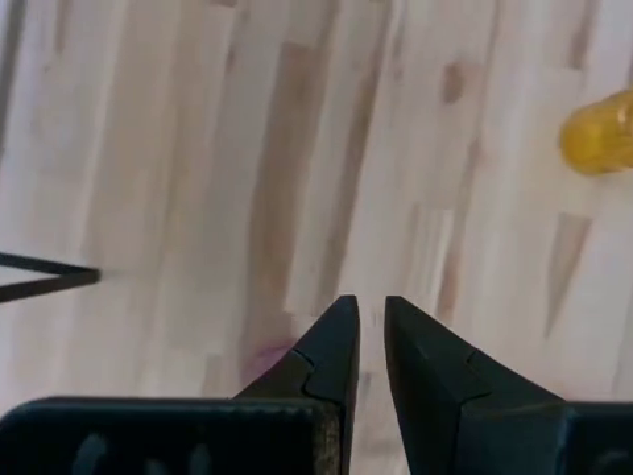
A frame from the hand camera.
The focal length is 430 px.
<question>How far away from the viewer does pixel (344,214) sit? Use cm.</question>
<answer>37.2 cm</answer>
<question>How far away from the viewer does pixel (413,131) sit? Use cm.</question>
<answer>37.1 cm</answer>
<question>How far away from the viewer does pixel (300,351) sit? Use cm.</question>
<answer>7.4 cm</answer>
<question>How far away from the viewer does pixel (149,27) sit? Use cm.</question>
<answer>36.8 cm</answer>
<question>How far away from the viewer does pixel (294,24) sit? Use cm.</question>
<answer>36.8 cm</answer>
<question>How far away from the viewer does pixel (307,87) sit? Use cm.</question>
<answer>37.0 cm</answer>
